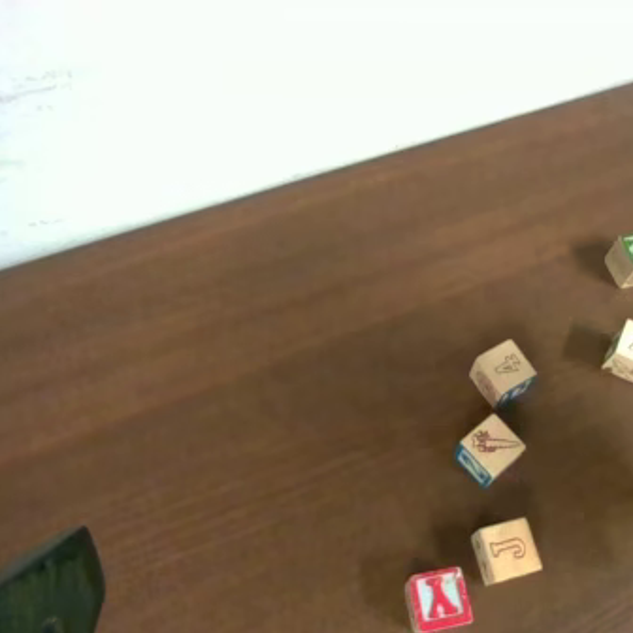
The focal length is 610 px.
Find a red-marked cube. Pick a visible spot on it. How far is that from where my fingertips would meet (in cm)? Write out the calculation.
Where the fingertips would meet: pixel (398, 556), depth ~ 9.5 cm
Red-marked cube: pixel (438, 601), depth ~ 33.8 cm
Ahead = object depth - fingertip depth = 33.8 - 9.5 = 24.3 cm
Right of the fingertips ~ 1.9 cm
Down from the fingertips ~ 11.1 cm
Distance = sqrt(ahead**2 + right**2 + down**2) = sqrt(24.3**2 + 1.9**2 + 11.1**2) = 26.8 cm
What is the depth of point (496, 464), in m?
0.378
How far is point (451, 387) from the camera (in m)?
0.433
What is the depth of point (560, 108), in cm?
57.4
